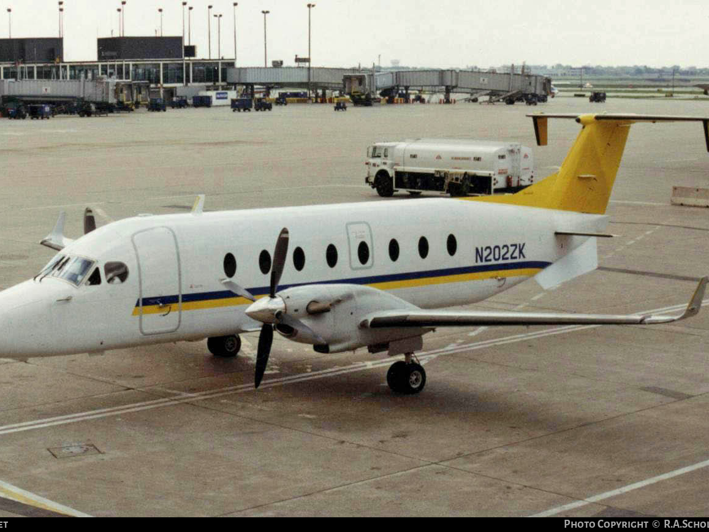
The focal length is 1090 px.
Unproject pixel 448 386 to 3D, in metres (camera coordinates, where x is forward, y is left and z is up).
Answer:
(21.39, -1.84, -2.36)

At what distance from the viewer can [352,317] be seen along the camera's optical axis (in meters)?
19.5

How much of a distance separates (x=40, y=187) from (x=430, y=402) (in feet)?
139

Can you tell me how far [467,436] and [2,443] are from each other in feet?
25.0

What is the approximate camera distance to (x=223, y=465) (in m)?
16.6

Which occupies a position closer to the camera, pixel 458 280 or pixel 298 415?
pixel 298 415

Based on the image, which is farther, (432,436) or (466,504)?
(432,436)

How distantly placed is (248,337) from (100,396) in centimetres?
582

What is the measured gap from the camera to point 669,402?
20121mm

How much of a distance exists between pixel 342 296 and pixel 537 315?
347 cm

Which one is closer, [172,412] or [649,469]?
[649,469]

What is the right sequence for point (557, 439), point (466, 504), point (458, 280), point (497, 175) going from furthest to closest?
point (497, 175), point (458, 280), point (557, 439), point (466, 504)

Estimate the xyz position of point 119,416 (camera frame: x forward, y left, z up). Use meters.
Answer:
(19.25, 4.17, -2.66)

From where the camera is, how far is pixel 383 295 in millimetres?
20057

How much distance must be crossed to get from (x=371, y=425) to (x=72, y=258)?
6.21m

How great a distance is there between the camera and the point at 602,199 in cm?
2641

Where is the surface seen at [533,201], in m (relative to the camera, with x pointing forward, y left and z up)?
(25.46, -4.17, 1.49)

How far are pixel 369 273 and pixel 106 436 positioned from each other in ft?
21.6

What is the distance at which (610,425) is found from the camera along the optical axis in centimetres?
1872

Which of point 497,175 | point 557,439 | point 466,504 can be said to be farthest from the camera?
point 497,175

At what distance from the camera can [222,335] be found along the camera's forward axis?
2107cm

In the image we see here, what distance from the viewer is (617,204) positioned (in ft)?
170

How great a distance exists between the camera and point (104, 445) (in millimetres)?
17519
